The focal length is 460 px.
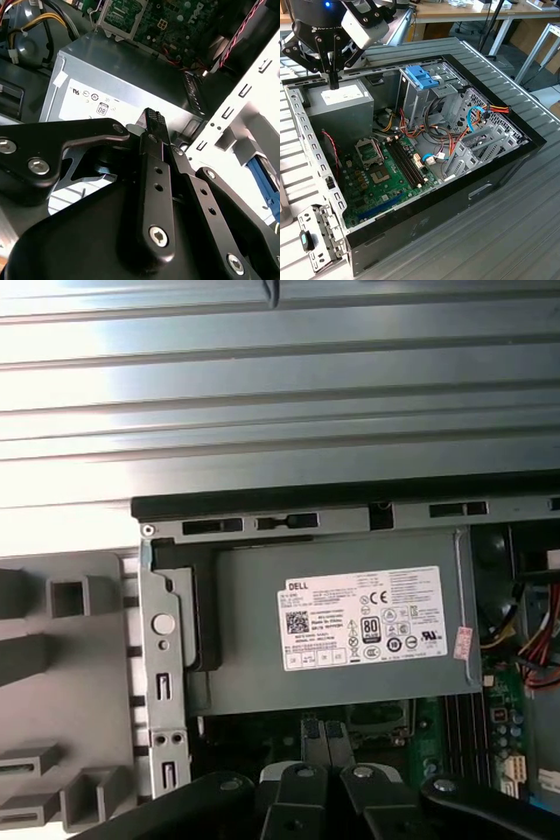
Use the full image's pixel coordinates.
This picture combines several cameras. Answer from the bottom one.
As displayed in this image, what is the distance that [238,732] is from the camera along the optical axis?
35.2 centimetres

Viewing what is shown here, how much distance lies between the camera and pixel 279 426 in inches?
15.06

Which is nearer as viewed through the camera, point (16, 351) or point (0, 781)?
point (0, 781)

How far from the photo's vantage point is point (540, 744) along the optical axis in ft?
1.189

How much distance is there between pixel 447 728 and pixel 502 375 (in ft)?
0.969

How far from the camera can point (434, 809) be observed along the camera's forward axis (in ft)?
0.314

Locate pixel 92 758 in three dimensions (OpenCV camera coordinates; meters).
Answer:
(-0.148, 0.157, 0.363)

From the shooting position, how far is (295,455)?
38.1 cm

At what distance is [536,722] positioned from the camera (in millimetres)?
363

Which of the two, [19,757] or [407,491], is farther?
[19,757]

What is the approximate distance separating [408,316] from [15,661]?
40.9 cm

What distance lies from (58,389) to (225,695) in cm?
30.8

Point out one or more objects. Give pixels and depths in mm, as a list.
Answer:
- grey holder (33, 666): 348 mm

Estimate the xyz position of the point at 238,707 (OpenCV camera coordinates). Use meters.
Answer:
(-0.019, 0.069, 0.214)

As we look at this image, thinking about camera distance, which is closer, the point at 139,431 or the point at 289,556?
the point at 289,556

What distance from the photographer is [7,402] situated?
1.256 feet

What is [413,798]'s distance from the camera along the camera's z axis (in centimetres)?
9.7

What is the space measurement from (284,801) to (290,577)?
0.421 ft
